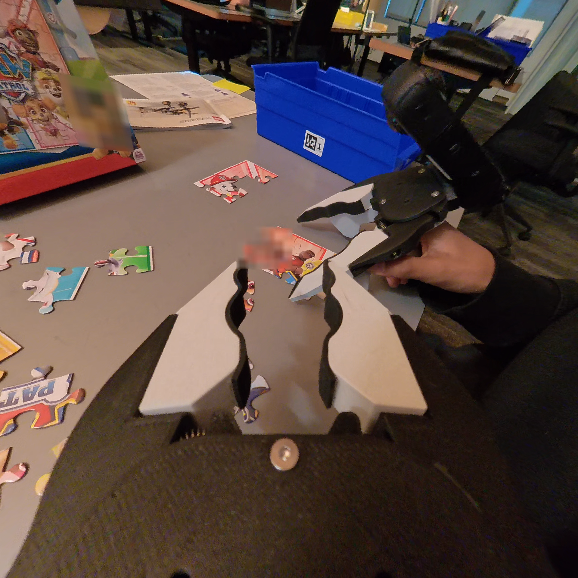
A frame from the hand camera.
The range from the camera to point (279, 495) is 4.4 centimetres.
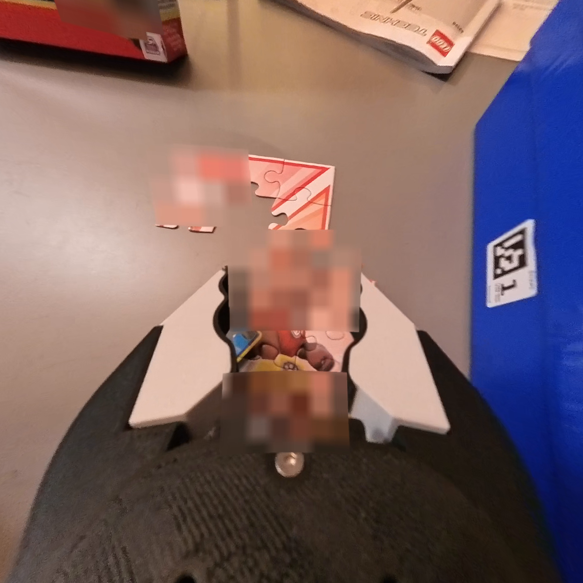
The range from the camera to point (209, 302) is 10.2 centimetres.
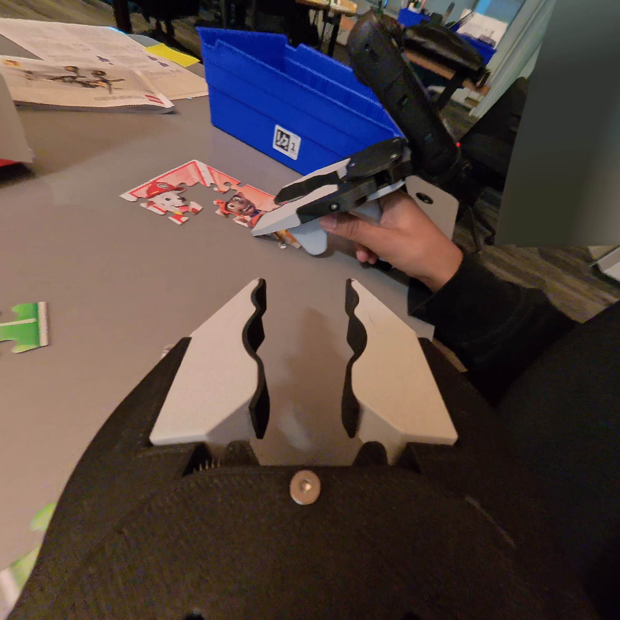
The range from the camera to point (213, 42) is 33.9 centimetres.
